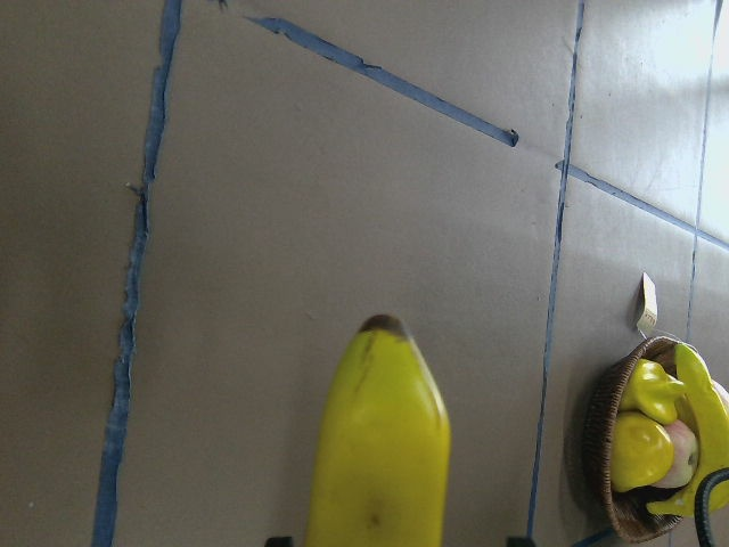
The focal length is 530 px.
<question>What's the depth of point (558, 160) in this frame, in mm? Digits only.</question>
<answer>517</answer>
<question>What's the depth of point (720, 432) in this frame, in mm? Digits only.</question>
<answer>579</answer>
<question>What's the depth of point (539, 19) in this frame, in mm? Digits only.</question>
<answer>482</answer>
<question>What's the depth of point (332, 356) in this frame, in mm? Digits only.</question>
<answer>341</answer>
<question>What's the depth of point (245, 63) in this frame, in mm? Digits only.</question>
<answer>291</answer>
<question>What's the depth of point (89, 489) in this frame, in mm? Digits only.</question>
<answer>248</answer>
